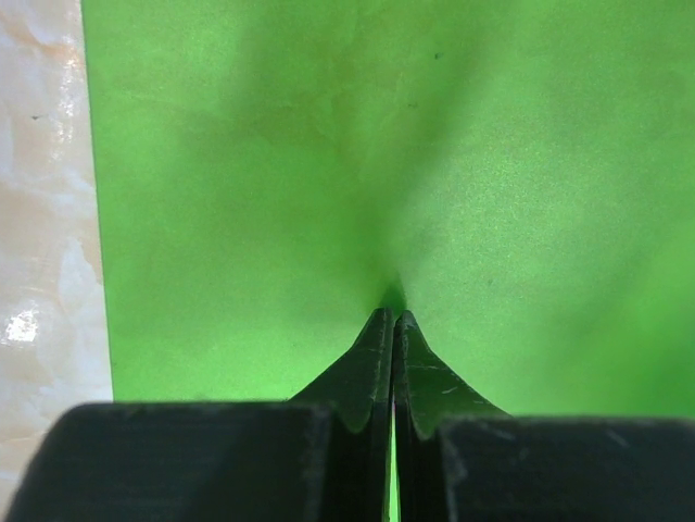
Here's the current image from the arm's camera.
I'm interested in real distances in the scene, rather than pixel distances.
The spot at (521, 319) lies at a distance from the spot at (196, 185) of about 4.3 inches.
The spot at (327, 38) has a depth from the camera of 4.4 inches.
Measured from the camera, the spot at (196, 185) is 5.0 inches away.
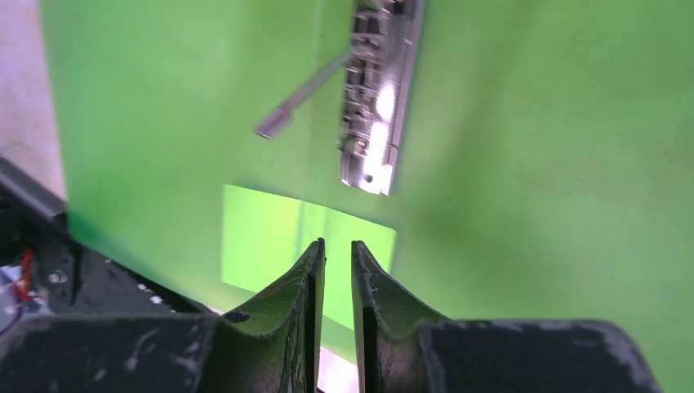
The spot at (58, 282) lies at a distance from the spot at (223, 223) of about 9.1 inches.
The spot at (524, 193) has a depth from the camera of 6.2 inches.
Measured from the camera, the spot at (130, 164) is 10.7 inches away.
